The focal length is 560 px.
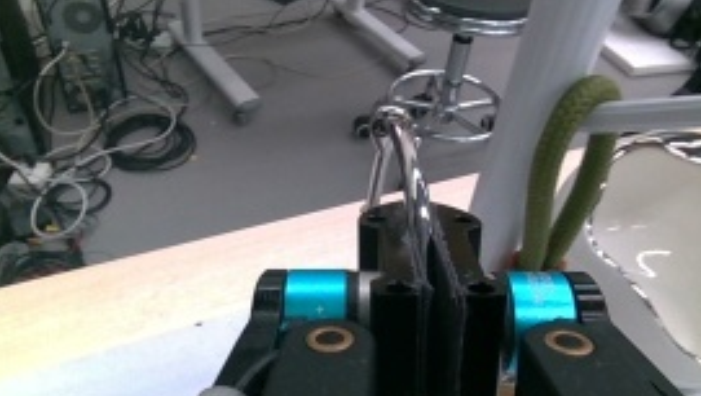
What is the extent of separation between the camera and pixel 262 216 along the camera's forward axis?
131.7 cm

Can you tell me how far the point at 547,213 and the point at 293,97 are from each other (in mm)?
1577

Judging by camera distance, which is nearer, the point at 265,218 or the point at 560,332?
the point at 560,332

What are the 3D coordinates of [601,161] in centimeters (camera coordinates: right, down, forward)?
(7.1, -1.0, 15.9)

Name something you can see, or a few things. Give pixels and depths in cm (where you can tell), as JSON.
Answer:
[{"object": "silver key ring", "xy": [397, 169]}, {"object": "side peg", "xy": [676, 110], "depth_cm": 12.2}]

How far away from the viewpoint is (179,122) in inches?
59.76

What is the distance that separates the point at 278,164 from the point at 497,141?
4.312ft

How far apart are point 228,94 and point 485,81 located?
2.671ft

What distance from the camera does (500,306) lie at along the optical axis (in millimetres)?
80

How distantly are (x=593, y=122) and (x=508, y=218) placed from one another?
40mm

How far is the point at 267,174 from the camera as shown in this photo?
1424 millimetres

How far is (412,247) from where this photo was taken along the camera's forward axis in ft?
0.33

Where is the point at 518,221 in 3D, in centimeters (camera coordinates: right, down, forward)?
(5.1, 0.7, 16.9)

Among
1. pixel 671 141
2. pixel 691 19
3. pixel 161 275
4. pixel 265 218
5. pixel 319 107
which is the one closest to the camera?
pixel 671 141

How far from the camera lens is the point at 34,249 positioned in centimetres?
117.1

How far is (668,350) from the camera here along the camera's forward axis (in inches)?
9.61

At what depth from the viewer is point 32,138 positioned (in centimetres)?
133.9

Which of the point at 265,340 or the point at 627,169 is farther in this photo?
the point at 627,169
